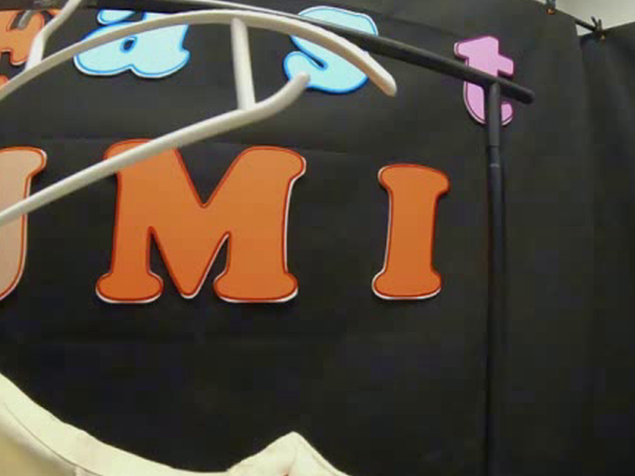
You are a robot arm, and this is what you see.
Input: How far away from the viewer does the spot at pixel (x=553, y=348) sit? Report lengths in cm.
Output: It's about 112.7 cm away.
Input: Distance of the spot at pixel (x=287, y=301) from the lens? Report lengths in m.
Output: Its depth is about 0.935 m.
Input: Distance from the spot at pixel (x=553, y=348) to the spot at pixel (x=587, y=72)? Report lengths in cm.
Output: Best guess: 107.7 cm.
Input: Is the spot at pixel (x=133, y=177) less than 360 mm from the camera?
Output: No
